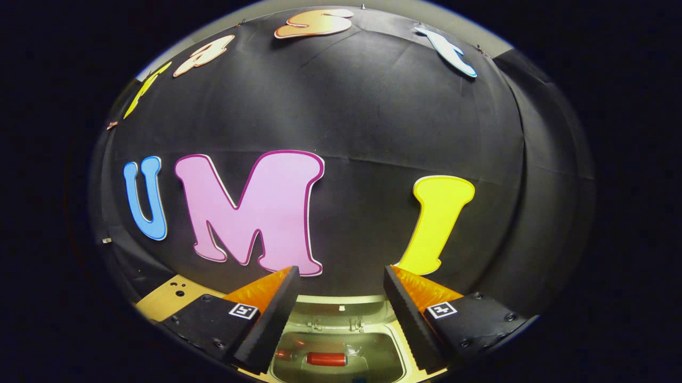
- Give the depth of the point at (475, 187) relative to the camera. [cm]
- about 29.9 centimeters
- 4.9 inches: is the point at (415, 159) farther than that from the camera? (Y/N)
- Y
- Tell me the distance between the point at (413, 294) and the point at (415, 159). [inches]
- about 10.4 inches
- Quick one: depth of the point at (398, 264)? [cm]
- about 34.5 centimeters
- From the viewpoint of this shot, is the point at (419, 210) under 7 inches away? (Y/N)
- N
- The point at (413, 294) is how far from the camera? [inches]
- about 3.4 inches
